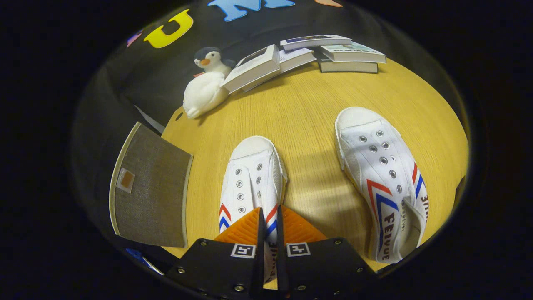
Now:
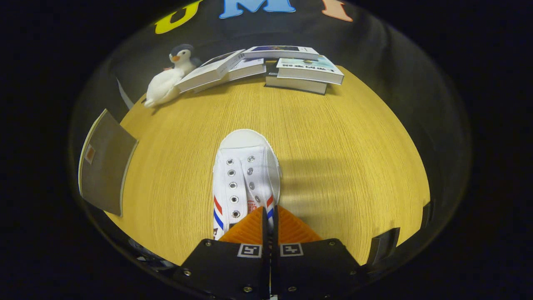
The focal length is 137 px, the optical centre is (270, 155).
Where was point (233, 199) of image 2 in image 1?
[391, 177]
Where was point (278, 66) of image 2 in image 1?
[330, 51]
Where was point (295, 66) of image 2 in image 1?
[344, 50]
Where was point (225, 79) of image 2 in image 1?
[278, 71]
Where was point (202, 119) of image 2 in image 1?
[277, 112]
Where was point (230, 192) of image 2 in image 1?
[385, 171]
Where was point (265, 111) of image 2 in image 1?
[344, 93]
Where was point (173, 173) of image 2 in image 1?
hidden
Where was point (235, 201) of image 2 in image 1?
[393, 179]
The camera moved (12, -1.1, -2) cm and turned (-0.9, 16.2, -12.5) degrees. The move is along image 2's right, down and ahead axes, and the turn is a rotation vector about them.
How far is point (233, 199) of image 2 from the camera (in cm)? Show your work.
In image 1: (391, 177)
Lens distortion: too large to triangulate
Depth ~ 14.1 cm
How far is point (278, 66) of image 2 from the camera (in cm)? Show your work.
In image 1: (330, 51)
Lens distortion: too large to triangulate
Depth ~ 27.0 cm
